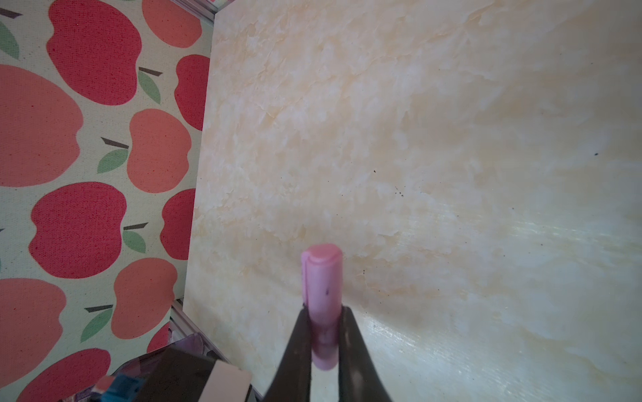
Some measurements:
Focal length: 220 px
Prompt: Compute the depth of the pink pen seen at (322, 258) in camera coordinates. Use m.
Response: 0.079 m

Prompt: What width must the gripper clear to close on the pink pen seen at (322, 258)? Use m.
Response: 0.013 m

